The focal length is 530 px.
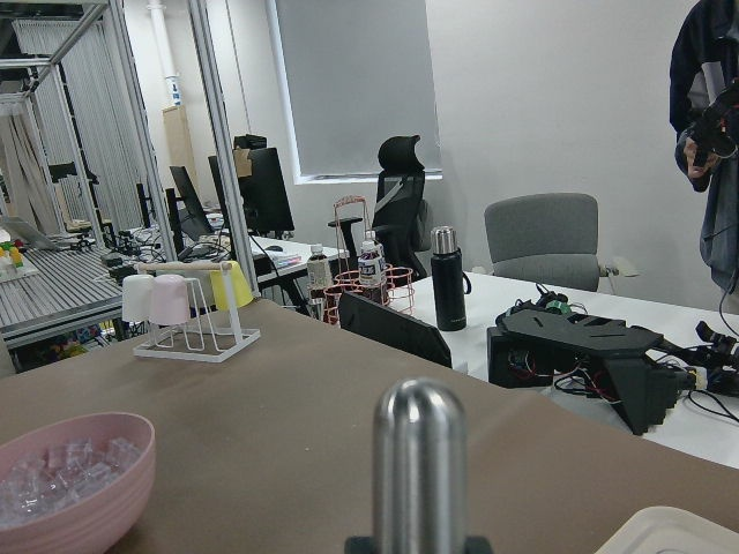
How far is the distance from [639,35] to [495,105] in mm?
760

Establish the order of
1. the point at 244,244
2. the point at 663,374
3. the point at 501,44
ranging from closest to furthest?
1. the point at 663,374
2. the point at 244,244
3. the point at 501,44

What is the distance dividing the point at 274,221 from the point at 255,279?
2.565ft

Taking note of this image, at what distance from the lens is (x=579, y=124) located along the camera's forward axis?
246.6cm

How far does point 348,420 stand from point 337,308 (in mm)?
492

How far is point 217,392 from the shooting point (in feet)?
2.866

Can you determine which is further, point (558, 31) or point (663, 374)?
point (558, 31)

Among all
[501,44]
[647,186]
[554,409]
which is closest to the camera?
[554,409]

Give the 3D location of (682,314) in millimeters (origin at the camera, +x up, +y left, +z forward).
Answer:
(-85, -676, 1154)

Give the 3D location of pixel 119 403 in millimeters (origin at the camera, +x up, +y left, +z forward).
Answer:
(-213, 417, 885)

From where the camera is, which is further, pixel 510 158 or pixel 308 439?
pixel 510 158

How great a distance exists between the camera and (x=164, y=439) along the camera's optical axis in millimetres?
753

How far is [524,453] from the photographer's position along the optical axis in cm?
61.3

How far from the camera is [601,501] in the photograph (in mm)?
522

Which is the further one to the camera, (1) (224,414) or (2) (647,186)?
(2) (647,186)

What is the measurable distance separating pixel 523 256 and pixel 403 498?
2.194 metres

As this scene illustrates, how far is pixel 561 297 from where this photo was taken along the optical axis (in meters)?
1.074

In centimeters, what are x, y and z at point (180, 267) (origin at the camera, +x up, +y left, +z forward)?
(1.6, 37.4, 105.2)

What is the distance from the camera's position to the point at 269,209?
2.080 meters

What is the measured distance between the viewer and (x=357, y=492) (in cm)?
58.5

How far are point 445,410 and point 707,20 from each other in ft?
4.785

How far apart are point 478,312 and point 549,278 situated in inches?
36.01

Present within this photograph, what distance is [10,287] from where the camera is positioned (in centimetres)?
207.4
